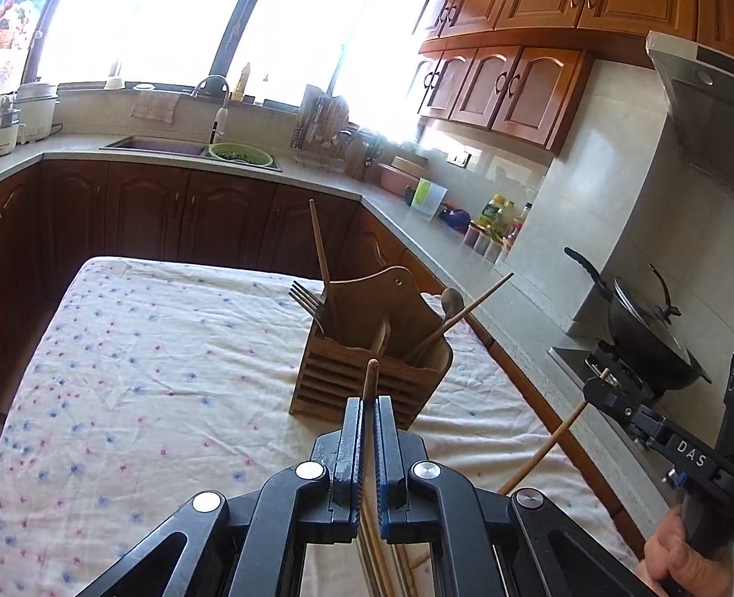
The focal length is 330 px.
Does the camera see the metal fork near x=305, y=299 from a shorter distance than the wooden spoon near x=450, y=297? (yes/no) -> yes
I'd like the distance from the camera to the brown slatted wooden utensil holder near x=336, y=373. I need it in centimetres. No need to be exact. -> 33 cm
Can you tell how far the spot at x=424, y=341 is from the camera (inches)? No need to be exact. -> 15 in
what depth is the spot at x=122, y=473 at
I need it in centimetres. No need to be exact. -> 21 cm
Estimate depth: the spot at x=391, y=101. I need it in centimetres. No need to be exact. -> 180 cm
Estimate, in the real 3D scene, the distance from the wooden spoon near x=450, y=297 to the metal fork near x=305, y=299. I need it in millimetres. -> 173 mm
